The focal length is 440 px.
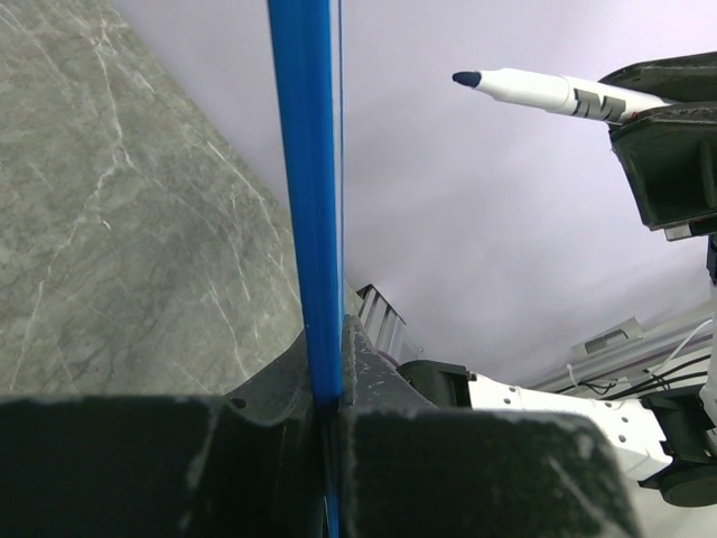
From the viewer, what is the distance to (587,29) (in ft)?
1.57

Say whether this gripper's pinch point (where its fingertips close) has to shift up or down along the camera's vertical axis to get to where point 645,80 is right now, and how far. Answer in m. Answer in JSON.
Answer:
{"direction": "up", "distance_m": 0.077}

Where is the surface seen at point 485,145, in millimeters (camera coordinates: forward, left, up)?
(565, -167, 164)

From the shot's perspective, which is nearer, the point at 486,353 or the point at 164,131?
the point at 164,131

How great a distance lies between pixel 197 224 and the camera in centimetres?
47.0

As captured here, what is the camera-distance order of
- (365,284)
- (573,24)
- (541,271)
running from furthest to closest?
(365,284) → (541,271) → (573,24)

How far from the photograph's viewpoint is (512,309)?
0.69 metres

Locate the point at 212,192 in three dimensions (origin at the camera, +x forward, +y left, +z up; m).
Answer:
(0.517, 0.171, 0.094)

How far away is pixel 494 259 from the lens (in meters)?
0.65

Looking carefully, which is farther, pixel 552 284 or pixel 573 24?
pixel 552 284

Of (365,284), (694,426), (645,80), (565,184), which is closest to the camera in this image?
(645,80)

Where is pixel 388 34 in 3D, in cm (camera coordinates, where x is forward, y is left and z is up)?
(52.7, -3.8, 28.8)

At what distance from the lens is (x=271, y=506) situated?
56 millimetres

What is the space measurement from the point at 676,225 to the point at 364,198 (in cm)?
47.2

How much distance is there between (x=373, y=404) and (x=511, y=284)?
0.63 meters

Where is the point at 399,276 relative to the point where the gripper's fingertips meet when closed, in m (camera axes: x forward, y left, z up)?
(0.543, -0.073, 0.011)

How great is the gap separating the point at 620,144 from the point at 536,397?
327 millimetres

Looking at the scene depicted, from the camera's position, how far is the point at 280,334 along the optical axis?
48.5 cm

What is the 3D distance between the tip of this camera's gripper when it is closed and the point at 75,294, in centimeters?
27.2

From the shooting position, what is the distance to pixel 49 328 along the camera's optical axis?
0.987 ft

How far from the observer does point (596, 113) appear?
0.13 metres

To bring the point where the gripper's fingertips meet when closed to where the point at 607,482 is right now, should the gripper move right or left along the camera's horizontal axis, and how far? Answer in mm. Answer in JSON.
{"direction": "right", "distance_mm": 25}

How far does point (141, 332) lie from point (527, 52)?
503 millimetres

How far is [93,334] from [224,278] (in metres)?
0.15

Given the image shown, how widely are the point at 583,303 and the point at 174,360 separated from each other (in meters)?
0.58

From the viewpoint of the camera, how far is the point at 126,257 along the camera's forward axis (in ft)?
1.24
